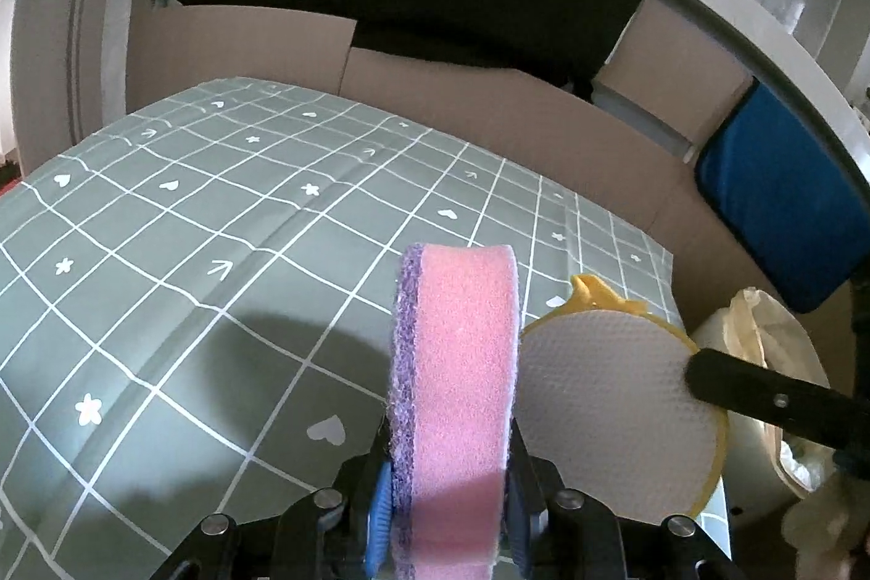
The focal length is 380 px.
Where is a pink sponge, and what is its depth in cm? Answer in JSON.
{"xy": [455, 403], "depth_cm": 9.1}
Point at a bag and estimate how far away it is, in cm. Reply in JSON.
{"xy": [772, 342], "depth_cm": 34.9}
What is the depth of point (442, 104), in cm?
39.6
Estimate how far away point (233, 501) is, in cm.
10.7
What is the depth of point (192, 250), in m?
0.169
